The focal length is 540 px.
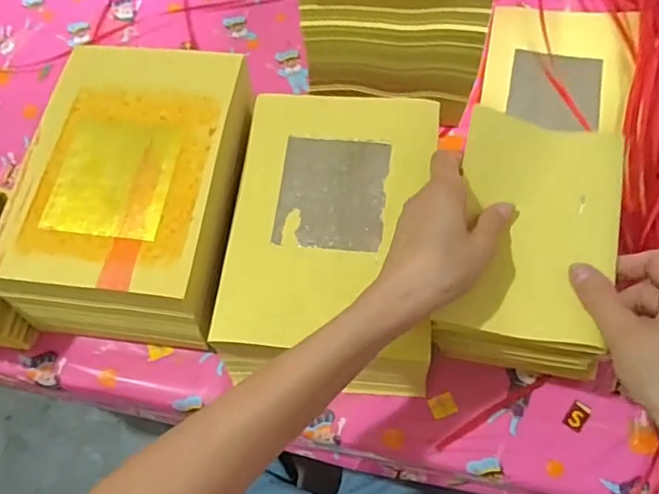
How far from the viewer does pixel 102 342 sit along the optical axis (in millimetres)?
478

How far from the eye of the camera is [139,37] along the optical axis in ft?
2.023

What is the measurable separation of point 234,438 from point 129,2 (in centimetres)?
56.2

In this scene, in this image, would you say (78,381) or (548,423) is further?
(78,381)

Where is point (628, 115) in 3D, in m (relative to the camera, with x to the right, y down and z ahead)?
(0.293, -0.128, 0.530)

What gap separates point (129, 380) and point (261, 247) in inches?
6.78

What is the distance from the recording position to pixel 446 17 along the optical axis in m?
0.450

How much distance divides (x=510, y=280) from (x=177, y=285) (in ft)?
0.769

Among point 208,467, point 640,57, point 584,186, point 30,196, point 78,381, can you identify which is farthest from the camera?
point 640,57

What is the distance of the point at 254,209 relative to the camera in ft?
1.450

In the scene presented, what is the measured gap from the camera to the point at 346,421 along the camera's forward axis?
0.439 meters

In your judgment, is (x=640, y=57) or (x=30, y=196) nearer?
(x=30, y=196)

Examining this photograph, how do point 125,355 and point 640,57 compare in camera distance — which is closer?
point 125,355

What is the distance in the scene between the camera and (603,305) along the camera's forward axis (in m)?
0.322

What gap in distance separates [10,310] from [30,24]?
1.198 ft

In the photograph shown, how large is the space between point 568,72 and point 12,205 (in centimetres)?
54.2

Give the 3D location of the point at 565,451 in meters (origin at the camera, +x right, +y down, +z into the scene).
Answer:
(0.187, 0.163, 0.419)

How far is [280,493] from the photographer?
639 mm

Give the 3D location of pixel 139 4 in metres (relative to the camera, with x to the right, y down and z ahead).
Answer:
(-0.220, -0.280, 0.643)

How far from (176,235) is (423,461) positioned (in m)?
0.265

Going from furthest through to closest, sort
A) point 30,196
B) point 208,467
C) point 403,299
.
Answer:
point 30,196, point 403,299, point 208,467

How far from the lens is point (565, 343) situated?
0.335 meters

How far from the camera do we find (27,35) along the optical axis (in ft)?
2.071
